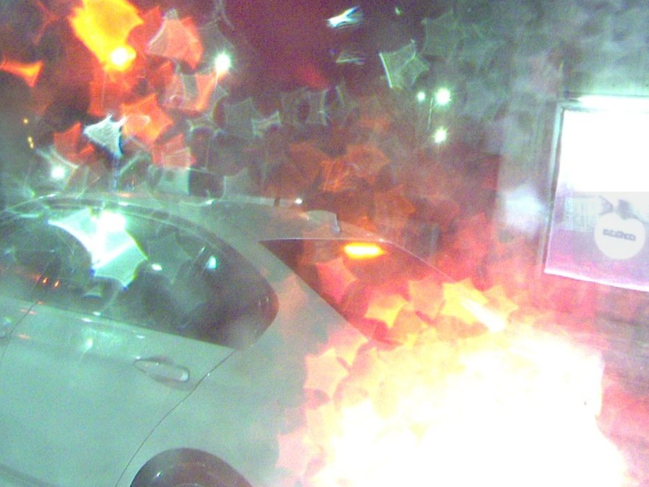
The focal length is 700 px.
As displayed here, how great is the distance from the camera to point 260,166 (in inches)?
2877

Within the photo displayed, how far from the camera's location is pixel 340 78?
2857cm

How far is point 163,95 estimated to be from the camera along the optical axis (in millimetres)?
12503

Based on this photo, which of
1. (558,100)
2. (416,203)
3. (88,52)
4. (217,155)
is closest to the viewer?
(558,100)

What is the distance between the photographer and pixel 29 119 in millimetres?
51380

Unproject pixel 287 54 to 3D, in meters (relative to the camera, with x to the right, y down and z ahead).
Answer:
(-1.54, -7.52, 28.50)

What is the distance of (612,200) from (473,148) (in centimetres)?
738

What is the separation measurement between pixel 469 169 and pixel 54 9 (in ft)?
201

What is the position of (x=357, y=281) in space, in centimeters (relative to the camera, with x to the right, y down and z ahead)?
(14, 15, 292)

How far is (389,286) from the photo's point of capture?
2979mm

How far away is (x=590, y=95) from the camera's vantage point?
9.85 metres

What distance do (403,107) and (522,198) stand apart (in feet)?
94.1

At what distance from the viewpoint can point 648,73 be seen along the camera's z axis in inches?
397

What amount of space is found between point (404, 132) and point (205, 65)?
42.1 m

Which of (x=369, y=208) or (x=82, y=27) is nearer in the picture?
(x=369, y=208)

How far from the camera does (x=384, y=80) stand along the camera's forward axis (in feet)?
120

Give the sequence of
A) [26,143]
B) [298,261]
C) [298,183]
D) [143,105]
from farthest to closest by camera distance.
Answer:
[298,183] → [26,143] → [143,105] → [298,261]

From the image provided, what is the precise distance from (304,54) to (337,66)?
2.39 metres

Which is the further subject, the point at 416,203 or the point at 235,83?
the point at 235,83

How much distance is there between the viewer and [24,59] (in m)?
40.4

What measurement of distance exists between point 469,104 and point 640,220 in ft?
86.7

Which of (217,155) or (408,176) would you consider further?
(217,155)

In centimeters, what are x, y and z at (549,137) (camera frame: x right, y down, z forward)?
(354, -161, 1079)
